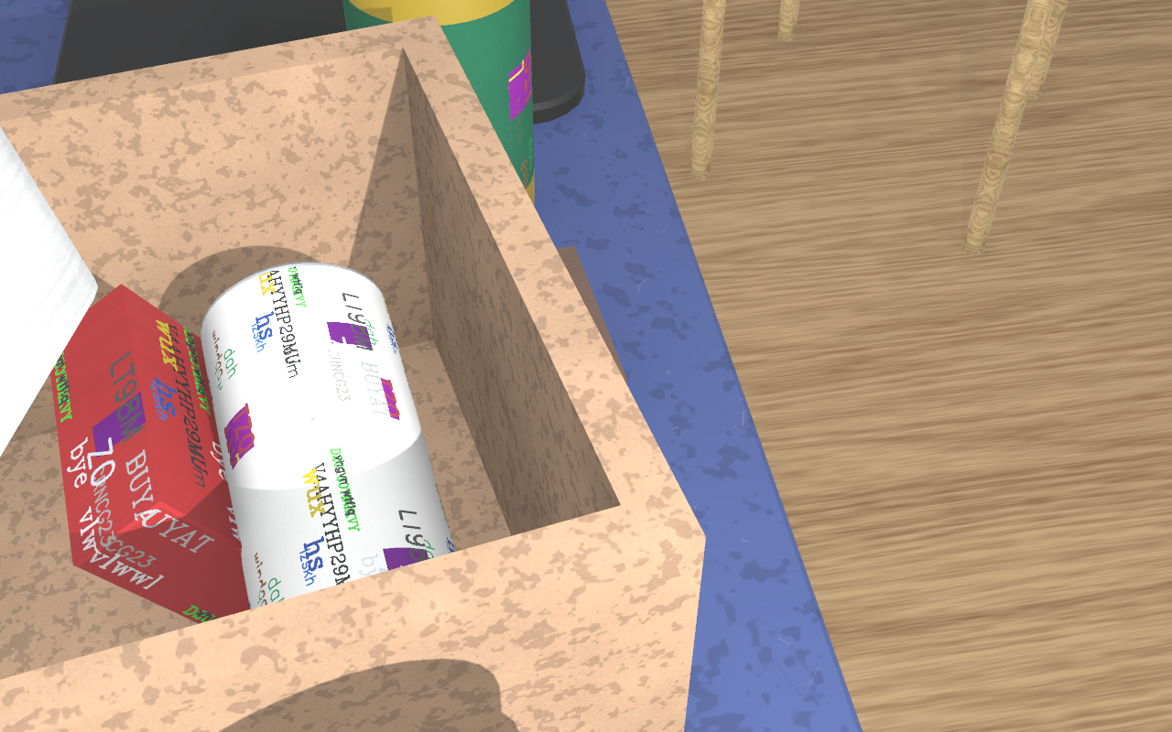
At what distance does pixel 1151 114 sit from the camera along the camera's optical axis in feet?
6.528

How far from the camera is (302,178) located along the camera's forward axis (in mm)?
405

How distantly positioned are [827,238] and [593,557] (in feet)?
5.173

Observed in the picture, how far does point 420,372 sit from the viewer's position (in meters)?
0.458

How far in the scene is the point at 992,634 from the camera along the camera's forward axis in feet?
4.495

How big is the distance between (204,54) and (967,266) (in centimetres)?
134.7

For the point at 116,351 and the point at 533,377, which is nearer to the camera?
the point at 533,377

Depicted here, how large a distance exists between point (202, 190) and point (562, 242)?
0.504 ft

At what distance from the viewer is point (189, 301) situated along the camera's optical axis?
0.422 metres

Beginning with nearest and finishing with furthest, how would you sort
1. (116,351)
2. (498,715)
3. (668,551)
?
(668,551) → (498,715) → (116,351)

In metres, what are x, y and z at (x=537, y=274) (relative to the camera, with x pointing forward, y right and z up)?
(0.319, -0.011, 0.022)

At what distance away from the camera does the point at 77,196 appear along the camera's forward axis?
38.3cm

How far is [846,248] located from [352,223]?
142.2cm

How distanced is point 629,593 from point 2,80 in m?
0.436

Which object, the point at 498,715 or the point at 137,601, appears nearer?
the point at 498,715

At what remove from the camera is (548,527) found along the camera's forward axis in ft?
0.877

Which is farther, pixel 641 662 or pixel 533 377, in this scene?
pixel 533 377

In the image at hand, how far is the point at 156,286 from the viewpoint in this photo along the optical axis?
1.357 ft

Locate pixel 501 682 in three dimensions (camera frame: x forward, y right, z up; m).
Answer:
(0.277, -0.017, -0.064)

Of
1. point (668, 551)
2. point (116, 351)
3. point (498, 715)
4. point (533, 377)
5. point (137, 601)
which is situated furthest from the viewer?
point (137, 601)

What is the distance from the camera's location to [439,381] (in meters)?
0.456

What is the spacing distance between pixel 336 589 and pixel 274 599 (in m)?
0.074

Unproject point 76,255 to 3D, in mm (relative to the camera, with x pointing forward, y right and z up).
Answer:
(318, -119, 26)
